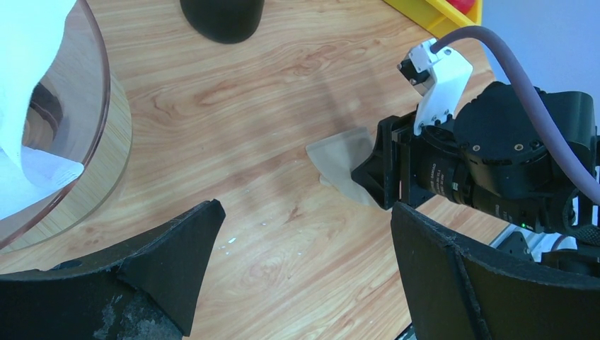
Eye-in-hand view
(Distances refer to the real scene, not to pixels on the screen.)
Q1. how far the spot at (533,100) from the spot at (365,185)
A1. 8.7 inches or so.

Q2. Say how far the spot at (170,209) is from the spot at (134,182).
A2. 1.6 inches

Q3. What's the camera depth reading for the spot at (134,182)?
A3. It's about 11.2 inches away.

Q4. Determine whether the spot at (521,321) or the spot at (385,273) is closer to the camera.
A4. The spot at (521,321) is in front.

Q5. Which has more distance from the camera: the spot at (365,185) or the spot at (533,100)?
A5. The farther one is the spot at (365,185).

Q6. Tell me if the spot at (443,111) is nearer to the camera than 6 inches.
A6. No.

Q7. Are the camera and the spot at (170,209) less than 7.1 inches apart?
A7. No.

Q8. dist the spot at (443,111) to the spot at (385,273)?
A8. roughly 8.7 inches

